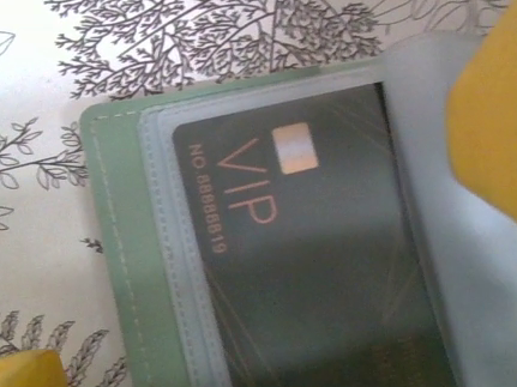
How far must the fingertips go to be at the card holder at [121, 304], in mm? 40 mm
